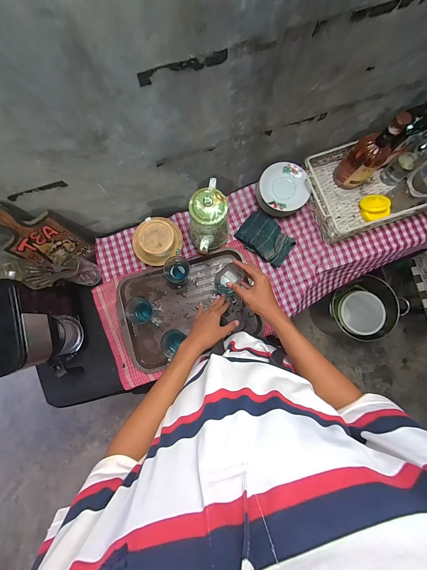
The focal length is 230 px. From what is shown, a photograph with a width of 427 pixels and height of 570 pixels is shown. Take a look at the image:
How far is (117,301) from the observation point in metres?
0.72

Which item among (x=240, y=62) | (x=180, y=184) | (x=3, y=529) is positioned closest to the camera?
(x=240, y=62)

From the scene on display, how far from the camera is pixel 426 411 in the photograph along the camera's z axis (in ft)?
4.70

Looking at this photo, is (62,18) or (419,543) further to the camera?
(62,18)

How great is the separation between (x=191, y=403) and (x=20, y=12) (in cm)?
50.8

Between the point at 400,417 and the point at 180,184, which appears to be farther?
the point at 180,184

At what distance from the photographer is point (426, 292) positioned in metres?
1.06

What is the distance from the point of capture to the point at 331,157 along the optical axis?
737 millimetres

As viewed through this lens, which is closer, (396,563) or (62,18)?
(396,563)

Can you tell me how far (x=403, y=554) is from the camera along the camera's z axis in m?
0.14

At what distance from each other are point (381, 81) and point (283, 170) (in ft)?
0.87

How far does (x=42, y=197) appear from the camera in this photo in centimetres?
54.9

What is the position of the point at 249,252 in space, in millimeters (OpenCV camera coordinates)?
(118, -106, 761)

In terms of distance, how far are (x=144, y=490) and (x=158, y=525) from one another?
0.157 ft

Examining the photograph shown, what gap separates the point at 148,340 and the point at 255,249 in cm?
44.0

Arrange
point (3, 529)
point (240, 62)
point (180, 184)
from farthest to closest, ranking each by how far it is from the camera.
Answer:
point (3, 529), point (180, 184), point (240, 62)

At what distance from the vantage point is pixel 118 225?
2.471ft

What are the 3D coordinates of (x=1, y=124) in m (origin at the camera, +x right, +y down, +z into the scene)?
(-0.333, -0.252, 0.364)

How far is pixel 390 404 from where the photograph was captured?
13.62 inches

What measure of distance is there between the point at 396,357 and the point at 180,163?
168.5cm

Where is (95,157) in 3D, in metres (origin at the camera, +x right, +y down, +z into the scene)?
(-0.246, -0.266, 0.482)

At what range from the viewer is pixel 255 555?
14.0cm

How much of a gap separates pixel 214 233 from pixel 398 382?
158.5 centimetres
